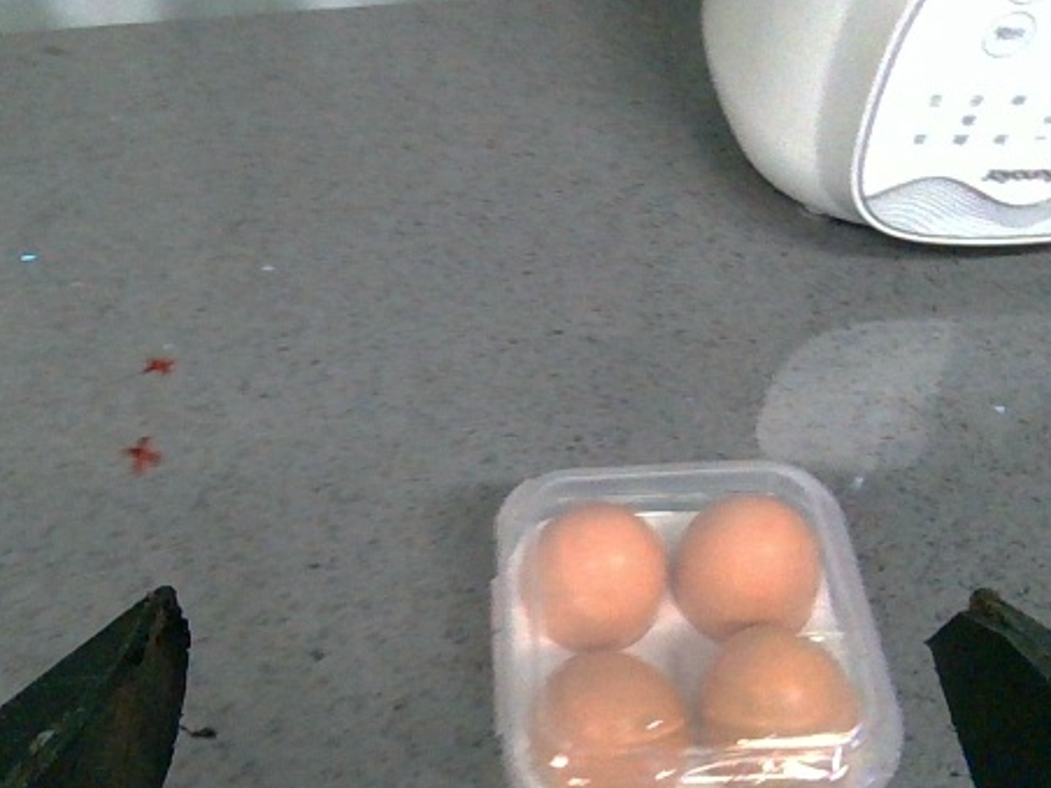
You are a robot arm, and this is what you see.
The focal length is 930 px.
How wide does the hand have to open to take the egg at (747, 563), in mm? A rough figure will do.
Roughly 39 mm

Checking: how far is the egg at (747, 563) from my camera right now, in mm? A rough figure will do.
Roughly 255 mm

